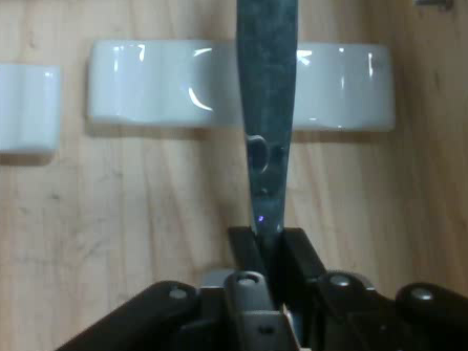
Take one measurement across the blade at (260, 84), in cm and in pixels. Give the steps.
Physical span: about 1.5 cm
Edge pixels: (240, 84), (293, 85)
Span in pixels = sqrt((293 - 240)^2 + (85 - 84)^2) = 53 px
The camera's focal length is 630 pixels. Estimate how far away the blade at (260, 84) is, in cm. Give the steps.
Depth = focal length * physical span / span in pixels = 630 * 1.5 / 53 = 17.8 cm
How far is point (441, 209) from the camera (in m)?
0.232
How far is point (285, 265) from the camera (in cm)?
16.5
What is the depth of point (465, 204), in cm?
21.6
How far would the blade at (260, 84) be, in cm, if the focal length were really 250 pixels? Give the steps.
Depth = focal length * physical span / span in pixels = 250 * 1.5 / 53 = 7.1 cm
